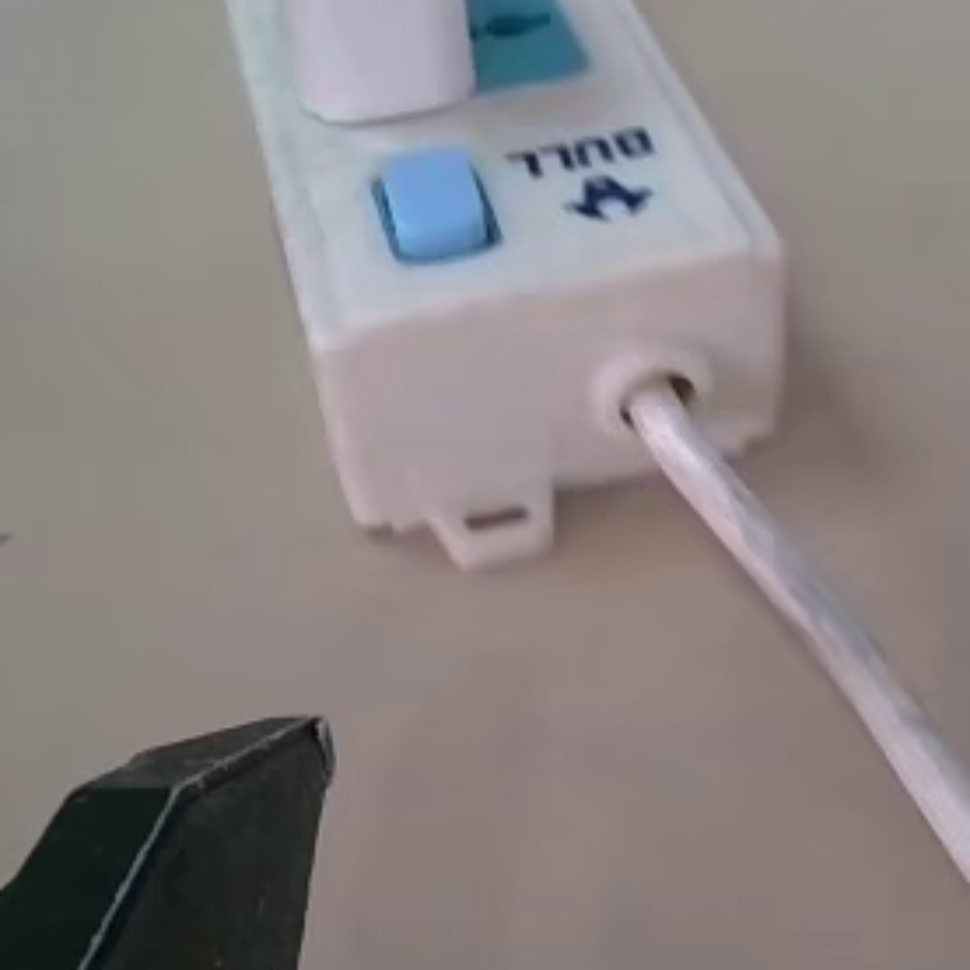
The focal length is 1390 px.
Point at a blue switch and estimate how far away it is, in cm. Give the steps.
Pixel: (428, 204)
Edges: (379, 219), (484, 193)
Apparent size = √((484 − 379)² + (219 − 193)²) = 108 px
Real size ≈ 1.3 cm
Depth = focal length × real size / apparent size = 1390 × 1.3 / 108 = 16.7 cm
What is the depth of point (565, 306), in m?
0.17
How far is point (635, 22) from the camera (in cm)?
20.2
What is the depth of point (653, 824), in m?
0.16
